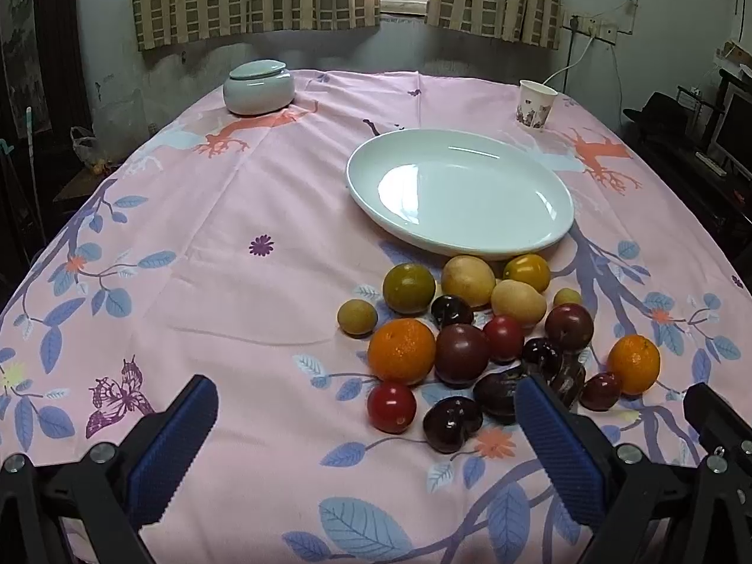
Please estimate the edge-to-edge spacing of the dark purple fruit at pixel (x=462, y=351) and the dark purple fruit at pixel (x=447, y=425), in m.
~0.018 metres

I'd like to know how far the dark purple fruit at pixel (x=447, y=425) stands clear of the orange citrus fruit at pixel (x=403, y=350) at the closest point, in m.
~0.021 metres

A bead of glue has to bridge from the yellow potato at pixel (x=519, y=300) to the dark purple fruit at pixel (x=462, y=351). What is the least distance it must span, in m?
~0.036 metres

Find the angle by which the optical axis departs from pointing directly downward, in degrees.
~44 degrees

